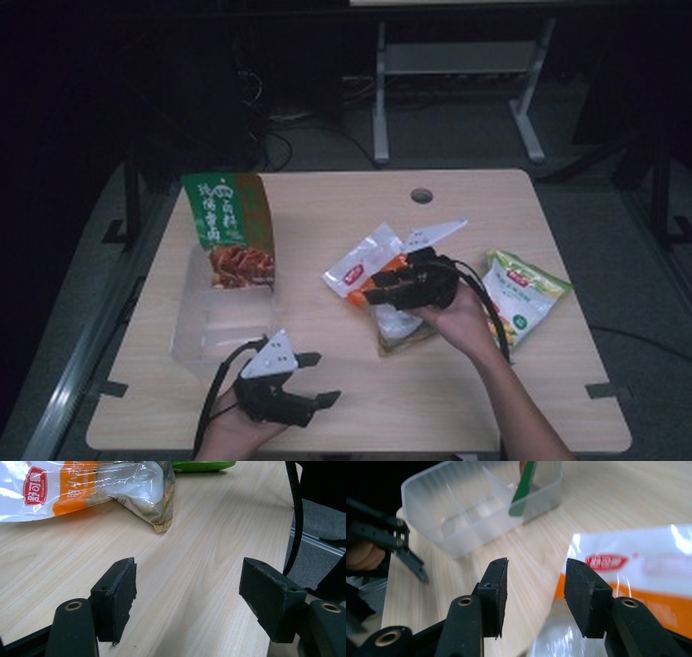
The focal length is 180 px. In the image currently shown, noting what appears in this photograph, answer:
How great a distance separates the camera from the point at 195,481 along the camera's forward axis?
0.966 feet

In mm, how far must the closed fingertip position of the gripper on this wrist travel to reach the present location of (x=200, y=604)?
67

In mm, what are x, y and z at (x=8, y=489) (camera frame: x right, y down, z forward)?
(-178, -76, 191)

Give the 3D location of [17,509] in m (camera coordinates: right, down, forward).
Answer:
(-0.168, -0.054, 0.190)

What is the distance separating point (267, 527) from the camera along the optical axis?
0.798 ft

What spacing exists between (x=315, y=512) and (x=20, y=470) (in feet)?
5.659

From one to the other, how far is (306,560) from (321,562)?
0.100 metres

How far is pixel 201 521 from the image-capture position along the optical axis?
0.777 feet

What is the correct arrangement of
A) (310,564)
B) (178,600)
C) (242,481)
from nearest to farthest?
(178,600), (242,481), (310,564)

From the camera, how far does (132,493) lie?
0.206 m

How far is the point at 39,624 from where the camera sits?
0.473ft

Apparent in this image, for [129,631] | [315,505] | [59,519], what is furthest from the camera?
[315,505]

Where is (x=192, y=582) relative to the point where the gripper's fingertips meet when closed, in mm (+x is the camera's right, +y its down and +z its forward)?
(11, 16, 68)

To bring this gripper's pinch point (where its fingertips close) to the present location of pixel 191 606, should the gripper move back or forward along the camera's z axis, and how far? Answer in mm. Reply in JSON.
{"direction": "forward", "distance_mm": 53}

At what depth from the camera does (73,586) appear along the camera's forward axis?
167 millimetres

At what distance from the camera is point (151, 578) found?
18.0cm

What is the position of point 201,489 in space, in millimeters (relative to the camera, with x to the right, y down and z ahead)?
(45, -112, 283)

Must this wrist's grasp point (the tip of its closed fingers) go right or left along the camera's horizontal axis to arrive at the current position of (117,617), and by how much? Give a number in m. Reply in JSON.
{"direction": "left", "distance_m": 0.032}

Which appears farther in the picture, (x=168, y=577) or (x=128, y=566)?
(x=168, y=577)

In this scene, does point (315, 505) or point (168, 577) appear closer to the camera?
point (168, 577)

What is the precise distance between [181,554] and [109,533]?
0.291 feet

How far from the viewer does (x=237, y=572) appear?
19.4cm

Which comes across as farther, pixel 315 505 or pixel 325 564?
pixel 315 505

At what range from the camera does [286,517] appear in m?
0.261

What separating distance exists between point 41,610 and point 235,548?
20.8cm

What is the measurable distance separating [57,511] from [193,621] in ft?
0.613

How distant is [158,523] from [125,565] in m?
0.135
